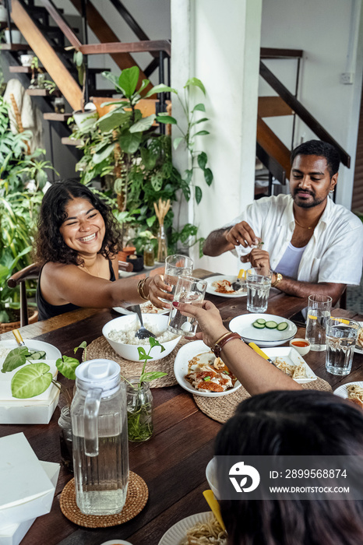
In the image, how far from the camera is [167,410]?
4.27 ft

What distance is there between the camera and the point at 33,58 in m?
5.21

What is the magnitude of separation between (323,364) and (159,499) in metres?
0.76

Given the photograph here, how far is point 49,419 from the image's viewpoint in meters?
1.23

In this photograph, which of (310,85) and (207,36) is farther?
(310,85)

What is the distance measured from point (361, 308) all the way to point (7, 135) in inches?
148

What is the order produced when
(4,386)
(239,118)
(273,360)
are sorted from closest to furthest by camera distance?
(4,386), (273,360), (239,118)

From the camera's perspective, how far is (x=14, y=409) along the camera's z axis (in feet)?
3.98

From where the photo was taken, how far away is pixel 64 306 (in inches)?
79.5

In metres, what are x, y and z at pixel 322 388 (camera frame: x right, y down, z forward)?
(0.39, 0.32, 1.40)

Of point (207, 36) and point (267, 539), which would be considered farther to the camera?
point (207, 36)

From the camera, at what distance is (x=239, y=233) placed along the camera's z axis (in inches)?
89.7

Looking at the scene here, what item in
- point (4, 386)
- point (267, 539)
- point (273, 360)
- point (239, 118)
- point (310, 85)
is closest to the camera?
point (267, 539)

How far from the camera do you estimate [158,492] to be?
1014 millimetres

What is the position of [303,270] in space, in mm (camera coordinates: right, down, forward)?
(591, -9, 2453)

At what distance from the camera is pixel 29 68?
206 inches

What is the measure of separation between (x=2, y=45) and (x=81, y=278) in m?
4.50

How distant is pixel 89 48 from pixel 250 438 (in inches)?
178

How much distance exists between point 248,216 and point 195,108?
1.32 meters

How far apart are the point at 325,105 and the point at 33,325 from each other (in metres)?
4.30

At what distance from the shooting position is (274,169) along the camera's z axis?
4312 millimetres

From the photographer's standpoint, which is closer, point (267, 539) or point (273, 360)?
point (267, 539)

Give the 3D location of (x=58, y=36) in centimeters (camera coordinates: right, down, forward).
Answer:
(-133, -254, 546)
